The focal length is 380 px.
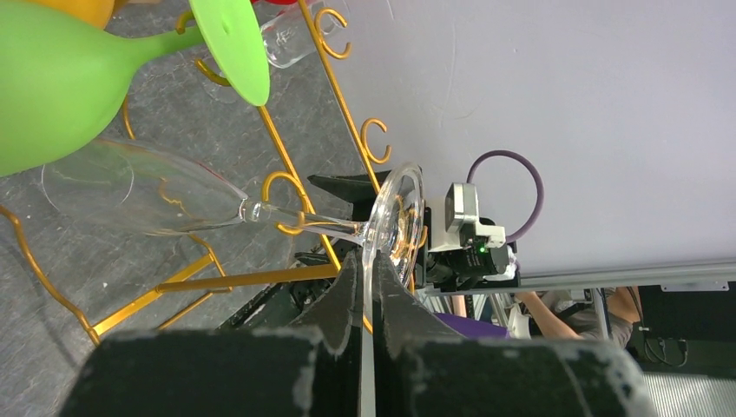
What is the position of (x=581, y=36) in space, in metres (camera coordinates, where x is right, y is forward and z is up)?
(0.356, 0.639, 0.299)

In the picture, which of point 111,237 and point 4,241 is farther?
point 111,237

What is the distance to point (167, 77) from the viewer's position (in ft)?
1.68

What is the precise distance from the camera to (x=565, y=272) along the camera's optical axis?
0.83 meters

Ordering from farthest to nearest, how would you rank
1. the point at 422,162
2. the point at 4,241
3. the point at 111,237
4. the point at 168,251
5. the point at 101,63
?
the point at 422,162 → the point at 168,251 → the point at 111,237 → the point at 4,241 → the point at 101,63

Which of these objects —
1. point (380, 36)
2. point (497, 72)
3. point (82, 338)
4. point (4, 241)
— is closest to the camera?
point (4, 241)

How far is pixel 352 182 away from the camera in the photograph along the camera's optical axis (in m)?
0.42

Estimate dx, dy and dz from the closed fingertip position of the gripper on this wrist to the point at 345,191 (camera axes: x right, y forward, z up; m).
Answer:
(-0.031, 0.283, 0.040)

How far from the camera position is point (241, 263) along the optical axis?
558 mm

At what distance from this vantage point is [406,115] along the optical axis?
0.83 meters

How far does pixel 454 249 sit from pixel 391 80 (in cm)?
49.9

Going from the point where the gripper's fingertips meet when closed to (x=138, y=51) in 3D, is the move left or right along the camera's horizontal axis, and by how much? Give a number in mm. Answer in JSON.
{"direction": "left", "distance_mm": 123}

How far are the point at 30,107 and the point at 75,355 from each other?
306 mm

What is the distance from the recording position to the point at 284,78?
70.0 cm

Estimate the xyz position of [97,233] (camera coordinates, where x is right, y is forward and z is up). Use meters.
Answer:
(-0.305, 0.410, -0.025)

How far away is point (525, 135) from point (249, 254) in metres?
0.56

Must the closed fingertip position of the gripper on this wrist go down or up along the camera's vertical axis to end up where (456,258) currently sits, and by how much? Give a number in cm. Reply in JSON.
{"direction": "down", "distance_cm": 3.7}

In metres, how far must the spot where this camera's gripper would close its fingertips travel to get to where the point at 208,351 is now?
0.12

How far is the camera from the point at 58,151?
7.98 inches

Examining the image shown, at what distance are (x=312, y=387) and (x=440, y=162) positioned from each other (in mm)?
833

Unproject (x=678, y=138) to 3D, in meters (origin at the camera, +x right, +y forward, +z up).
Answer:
(0.529, 0.647, 0.125)

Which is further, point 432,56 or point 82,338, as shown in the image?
point 432,56

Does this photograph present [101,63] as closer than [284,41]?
Yes

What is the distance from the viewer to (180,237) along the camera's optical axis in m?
0.49

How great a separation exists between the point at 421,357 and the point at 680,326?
1.07 m

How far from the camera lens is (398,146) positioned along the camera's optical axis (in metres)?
0.87

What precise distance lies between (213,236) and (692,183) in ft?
2.67
